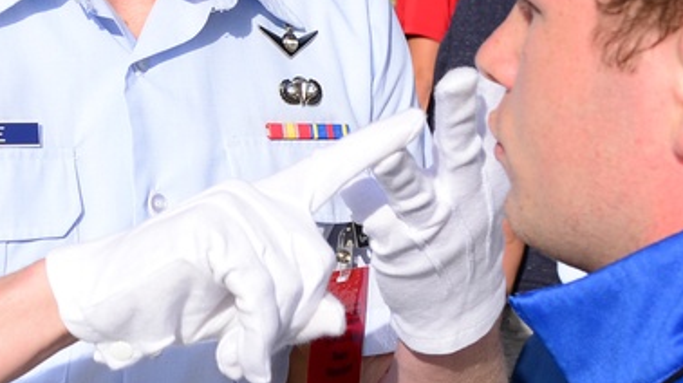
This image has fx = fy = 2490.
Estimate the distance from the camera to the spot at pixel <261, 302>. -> ~1.42 metres
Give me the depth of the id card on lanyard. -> ~1.79 metres
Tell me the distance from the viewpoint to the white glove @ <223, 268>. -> ~1.42 metres
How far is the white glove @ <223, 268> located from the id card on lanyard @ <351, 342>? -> ~0.39 metres
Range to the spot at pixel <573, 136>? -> ~1.44 metres
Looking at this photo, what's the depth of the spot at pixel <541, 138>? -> ~1.46 metres
